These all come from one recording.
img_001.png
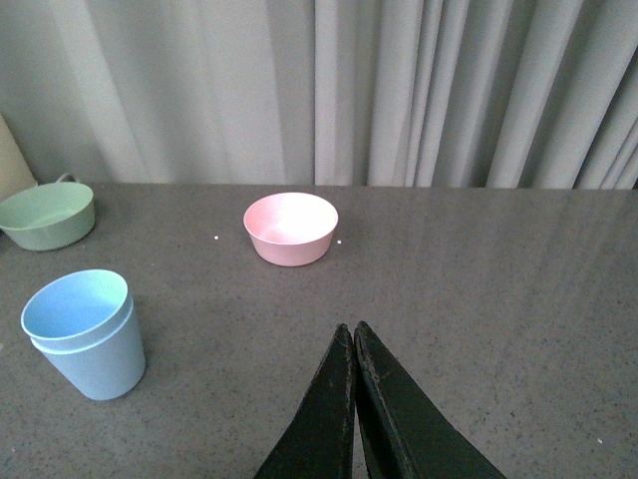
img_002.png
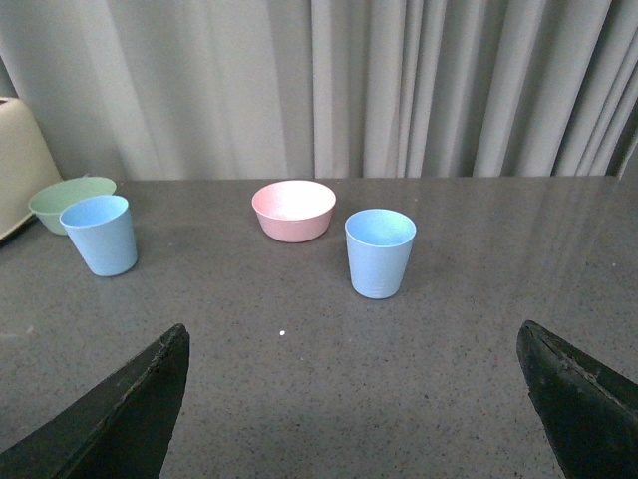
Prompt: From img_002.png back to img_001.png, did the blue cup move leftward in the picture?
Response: yes

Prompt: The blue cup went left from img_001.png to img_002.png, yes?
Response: no

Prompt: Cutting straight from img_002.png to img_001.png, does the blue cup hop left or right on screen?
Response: left

